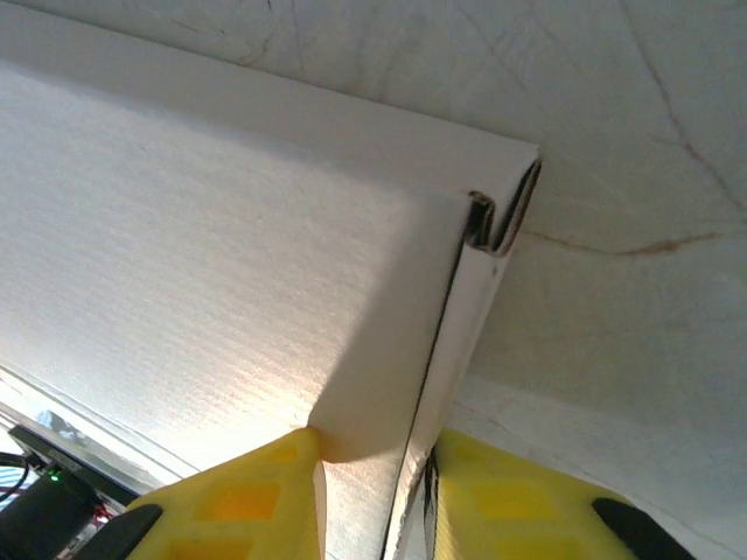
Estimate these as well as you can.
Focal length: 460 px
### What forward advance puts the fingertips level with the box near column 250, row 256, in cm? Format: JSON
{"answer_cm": 0.6}

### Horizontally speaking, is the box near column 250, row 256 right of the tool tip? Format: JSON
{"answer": false}

